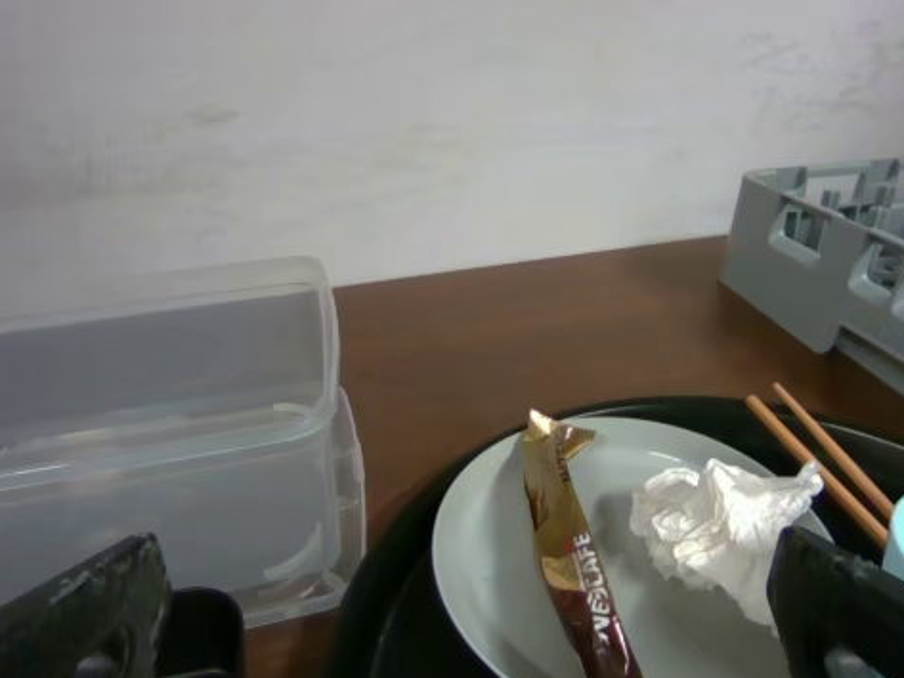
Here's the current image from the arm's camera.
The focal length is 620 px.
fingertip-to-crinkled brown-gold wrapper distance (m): 0.254
